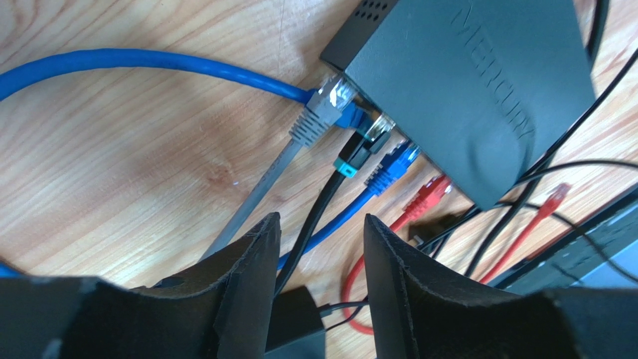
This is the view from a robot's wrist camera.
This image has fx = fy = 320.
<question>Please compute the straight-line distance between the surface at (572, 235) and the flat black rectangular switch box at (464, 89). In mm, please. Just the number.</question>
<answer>338</answer>
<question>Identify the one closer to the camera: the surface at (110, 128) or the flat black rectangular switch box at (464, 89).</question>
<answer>surface at (110, 128)</answer>
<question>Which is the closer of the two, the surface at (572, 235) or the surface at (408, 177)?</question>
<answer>surface at (408, 177)</answer>
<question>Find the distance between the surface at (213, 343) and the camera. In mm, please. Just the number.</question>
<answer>59</answer>
